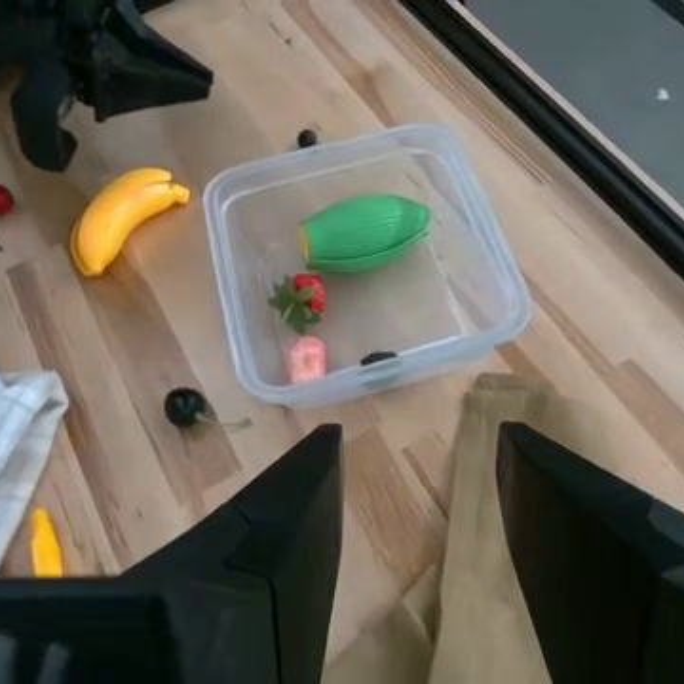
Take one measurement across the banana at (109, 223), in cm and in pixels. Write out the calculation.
Physical size ~ 9.2 cm
Endpoints: (72, 255), (170, 173)
Size in pixels = sqrt((170 - 72)**2 + (255 - 173)**2) = 128 px
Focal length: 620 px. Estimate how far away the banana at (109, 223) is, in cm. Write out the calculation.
Distance from the camera = focal length * physical size / size in pixels = 620 * 9.2 / 128 = 44.6 cm
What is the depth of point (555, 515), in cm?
7.9
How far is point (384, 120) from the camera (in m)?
0.50
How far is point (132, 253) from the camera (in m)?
0.45
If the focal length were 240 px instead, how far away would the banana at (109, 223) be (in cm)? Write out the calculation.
Distance from the camera = focal length * physical size / size in pixels = 240 * 9.2 / 128 = 17.2 cm
